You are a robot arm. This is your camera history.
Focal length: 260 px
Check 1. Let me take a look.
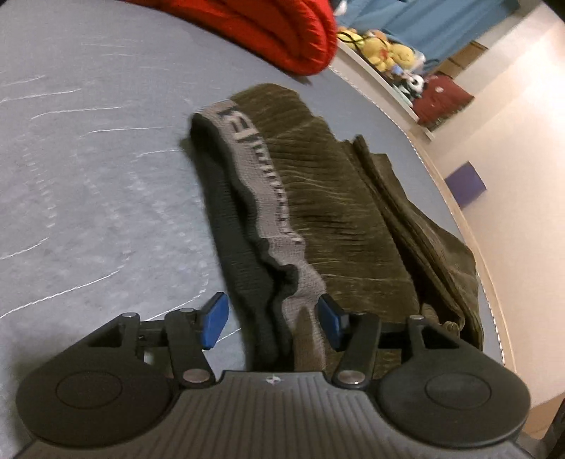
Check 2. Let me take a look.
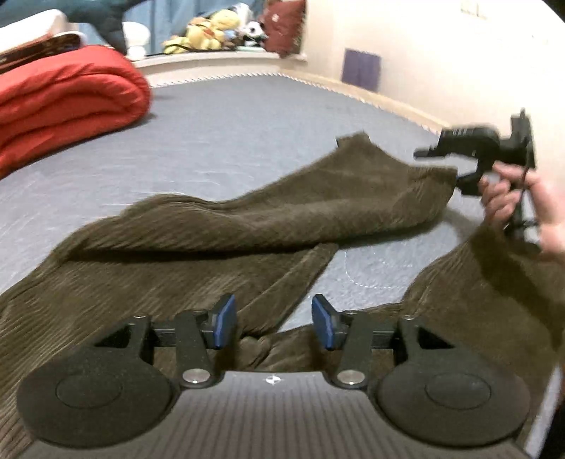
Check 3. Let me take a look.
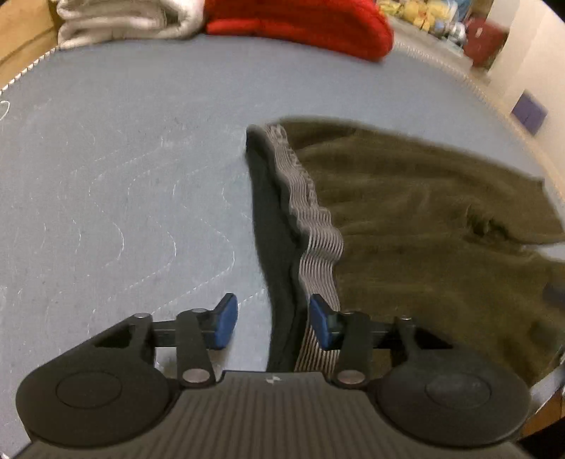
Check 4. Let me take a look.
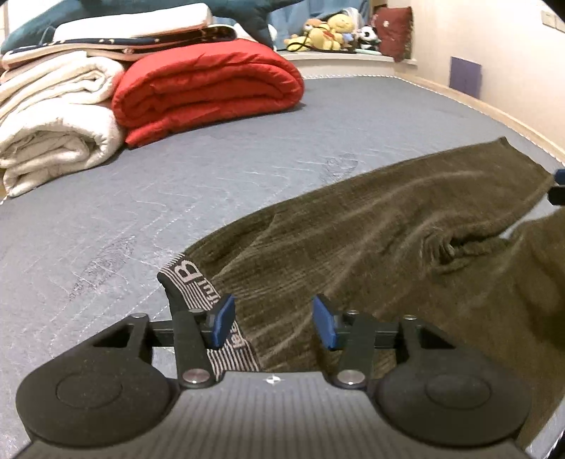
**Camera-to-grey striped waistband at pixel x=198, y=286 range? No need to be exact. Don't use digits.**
Twenty-five centimetres.

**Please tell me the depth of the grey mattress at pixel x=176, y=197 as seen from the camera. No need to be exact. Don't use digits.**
Forty-four centimetres.

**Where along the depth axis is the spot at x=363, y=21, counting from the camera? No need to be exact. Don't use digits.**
One hundred thirty centimetres.

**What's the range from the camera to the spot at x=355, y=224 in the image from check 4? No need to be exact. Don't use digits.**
Thirty-two centimetres.

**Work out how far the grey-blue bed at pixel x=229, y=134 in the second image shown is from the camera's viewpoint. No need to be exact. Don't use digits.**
Fifty-three centimetres.

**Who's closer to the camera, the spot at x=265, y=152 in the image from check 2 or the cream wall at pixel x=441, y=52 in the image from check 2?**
The spot at x=265, y=152 in the image from check 2.

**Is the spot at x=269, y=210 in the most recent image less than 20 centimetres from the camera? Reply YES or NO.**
NO.

